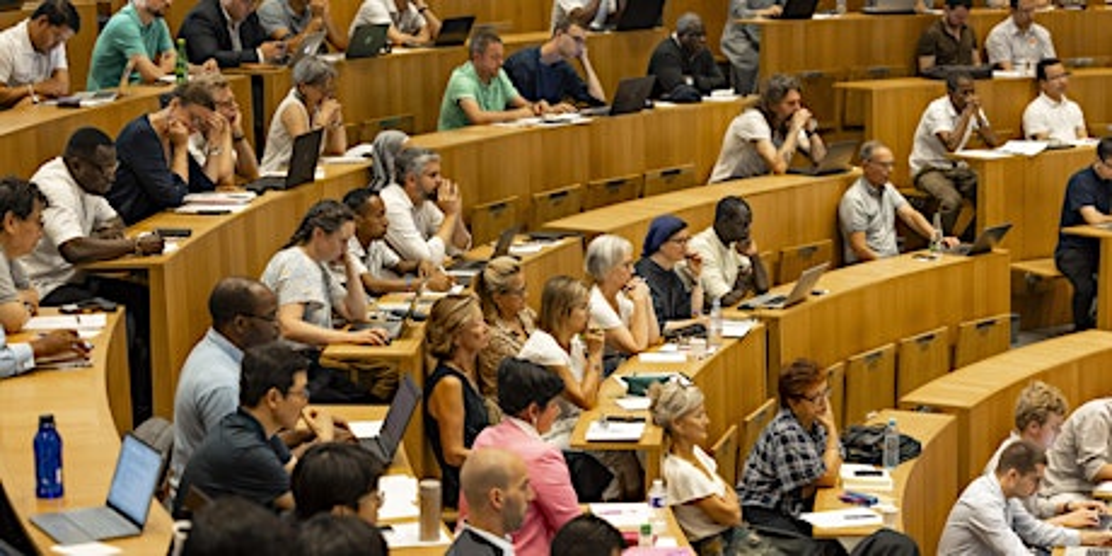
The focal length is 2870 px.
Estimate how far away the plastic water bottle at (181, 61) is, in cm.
1370.5
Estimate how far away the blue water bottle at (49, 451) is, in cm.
651.4
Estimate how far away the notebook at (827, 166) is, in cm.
1540.5
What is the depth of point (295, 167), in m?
11.822
